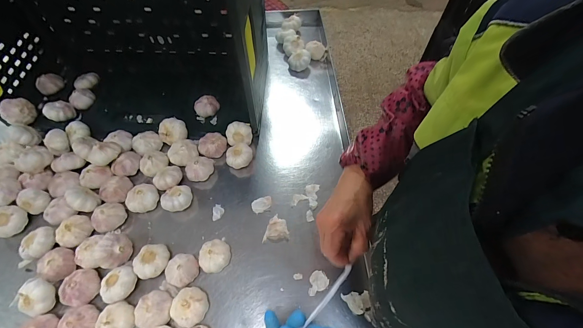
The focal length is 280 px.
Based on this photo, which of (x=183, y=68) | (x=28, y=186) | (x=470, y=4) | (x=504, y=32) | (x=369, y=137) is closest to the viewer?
(x=504, y=32)

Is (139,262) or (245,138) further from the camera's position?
(245,138)

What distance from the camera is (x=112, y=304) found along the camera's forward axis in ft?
1.48

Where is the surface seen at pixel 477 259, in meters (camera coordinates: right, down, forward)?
(0.114, 0.058, 0.169)

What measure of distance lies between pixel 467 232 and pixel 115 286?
0.51 meters

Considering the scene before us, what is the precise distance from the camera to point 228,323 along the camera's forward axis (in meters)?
0.46

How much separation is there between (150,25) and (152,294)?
2.257ft

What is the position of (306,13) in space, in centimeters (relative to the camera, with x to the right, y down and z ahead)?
(5.0, -51.8, 95.3)

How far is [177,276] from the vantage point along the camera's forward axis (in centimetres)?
46.5

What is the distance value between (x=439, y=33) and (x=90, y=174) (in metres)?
1.31

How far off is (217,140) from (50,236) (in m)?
0.36

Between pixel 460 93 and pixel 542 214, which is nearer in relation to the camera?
pixel 542 214

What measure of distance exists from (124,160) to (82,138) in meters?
0.11

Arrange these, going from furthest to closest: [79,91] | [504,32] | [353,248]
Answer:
1. [79,91]
2. [353,248]
3. [504,32]

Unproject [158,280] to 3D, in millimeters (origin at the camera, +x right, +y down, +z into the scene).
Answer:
(-237, 209, 493)

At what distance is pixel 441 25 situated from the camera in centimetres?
113.5

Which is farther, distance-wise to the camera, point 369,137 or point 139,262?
point 139,262

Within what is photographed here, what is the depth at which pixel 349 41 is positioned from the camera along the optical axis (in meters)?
2.65

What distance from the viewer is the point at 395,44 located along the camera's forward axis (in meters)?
2.46

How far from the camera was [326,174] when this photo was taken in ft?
2.03

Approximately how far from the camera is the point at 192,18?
73.7 centimetres

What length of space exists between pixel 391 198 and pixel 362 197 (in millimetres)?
53

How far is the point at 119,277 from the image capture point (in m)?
0.46
